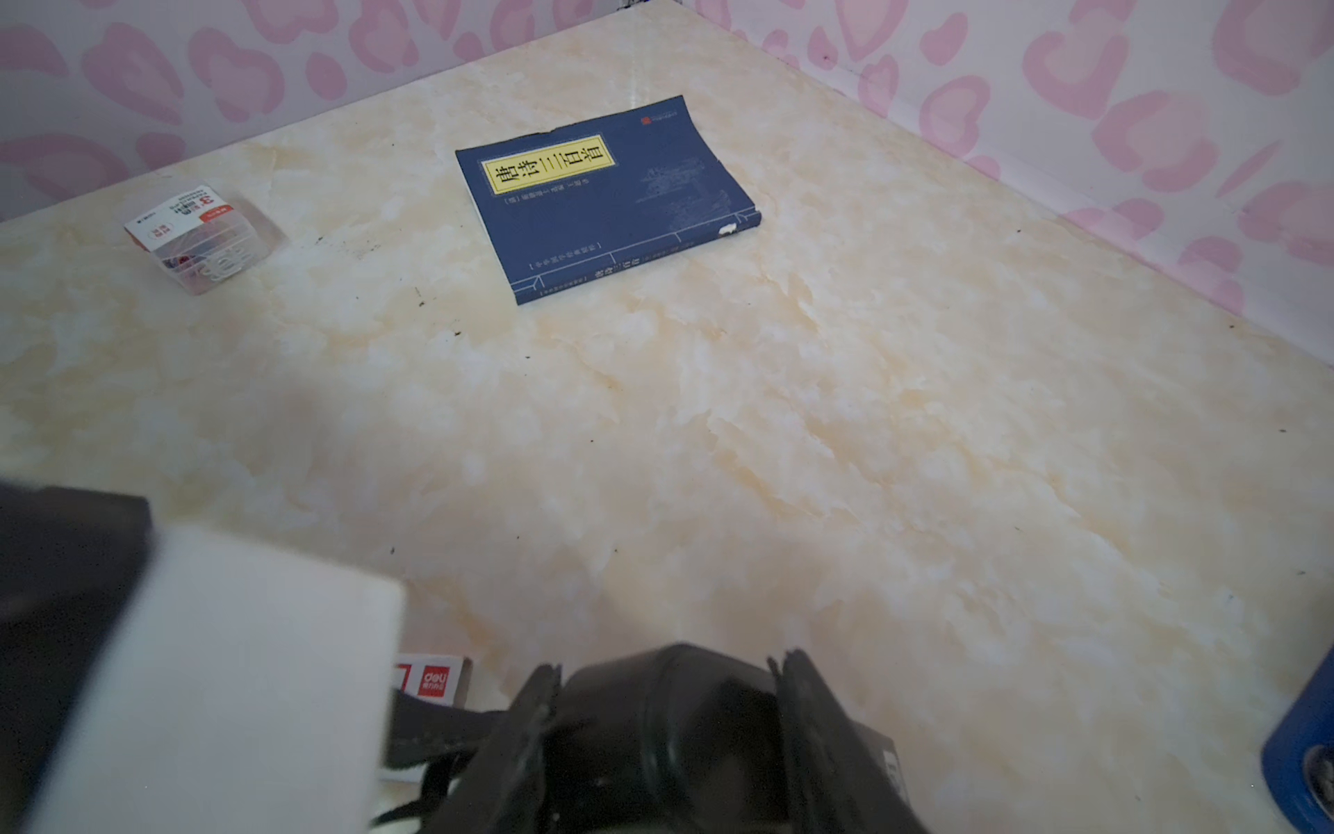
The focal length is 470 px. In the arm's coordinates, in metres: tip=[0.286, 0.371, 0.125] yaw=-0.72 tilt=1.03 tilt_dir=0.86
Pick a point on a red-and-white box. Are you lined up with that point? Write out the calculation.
Red-and-white box: pixel (429, 682)
Where the gripper would land if it went straight down: (658, 685)
Error right in the picture ≈ -0.090 m
Error up in the picture ≈ 0.009 m
Picture right, in the arm's axes = (cos(yaw), sin(yaw)) = (cos(-0.72), sin(-0.72)) = (0.752, -0.659)
Picture up, in the arm's axes = (-sin(yaw), cos(yaw)) = (0.659, 0.752)
Move = error right × picture right + error up × picture up = -0.090 × (0.752, -0.659) + 0.009 × (0.659, 0.752) = (-0.062, 0.066) m
Goal = tip + move = (0.286, 0.371) + (-0.062, 0.066) = (0.224, 0.437) m
Length of the move = √((-0.062)² + 0.066²) = 0.091 m
Lined up (within 0.02 m)? 0.091 ≥ 0.02, so no
